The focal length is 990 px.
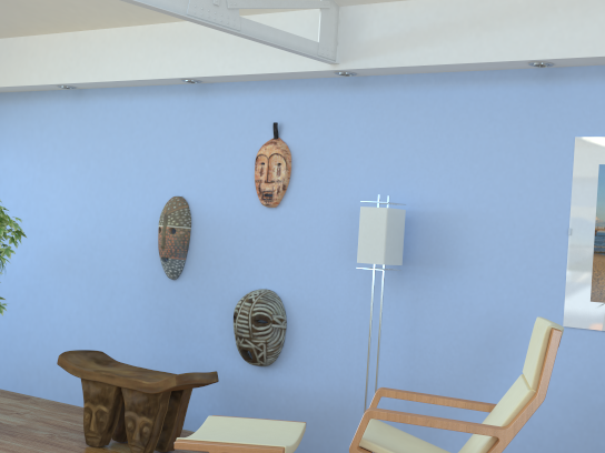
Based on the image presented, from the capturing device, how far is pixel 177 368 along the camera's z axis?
6.40m

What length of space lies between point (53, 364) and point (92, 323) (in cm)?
50

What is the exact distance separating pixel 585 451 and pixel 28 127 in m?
4.74

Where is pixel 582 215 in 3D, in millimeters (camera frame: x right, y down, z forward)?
(1363, -52, 4708)

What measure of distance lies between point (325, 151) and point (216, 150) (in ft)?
2.83

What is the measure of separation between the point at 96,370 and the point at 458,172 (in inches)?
92.1

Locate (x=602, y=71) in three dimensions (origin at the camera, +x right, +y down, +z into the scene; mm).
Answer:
(1455, -756, 4686)

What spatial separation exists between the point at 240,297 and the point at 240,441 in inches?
78.8

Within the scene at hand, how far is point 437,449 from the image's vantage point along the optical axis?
4.36m

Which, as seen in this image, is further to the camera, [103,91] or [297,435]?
[103,91]

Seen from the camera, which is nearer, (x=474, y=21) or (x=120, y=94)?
(x=474, y=21)

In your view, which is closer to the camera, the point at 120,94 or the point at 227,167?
the point at 227,167

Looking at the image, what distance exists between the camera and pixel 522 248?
4910 millimetres

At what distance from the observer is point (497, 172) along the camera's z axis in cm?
502

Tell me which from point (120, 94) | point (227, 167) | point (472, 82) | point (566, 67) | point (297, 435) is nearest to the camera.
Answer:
point (297, 435)

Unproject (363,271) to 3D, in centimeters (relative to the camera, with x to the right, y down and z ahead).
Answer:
(34, 25, 553)

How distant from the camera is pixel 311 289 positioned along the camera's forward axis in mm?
5746

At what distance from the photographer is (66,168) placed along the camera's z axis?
283 inches

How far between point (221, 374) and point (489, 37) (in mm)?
2680

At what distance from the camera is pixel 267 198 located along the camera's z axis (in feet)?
19.5

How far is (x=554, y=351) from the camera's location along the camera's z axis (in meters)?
3.78

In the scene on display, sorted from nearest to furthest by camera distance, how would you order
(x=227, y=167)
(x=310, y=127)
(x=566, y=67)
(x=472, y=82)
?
(x=566, y=67) < (x=472, y=82) < (x=310, y=127) < (x=227, y=167)

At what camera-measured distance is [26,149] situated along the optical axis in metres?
7.47
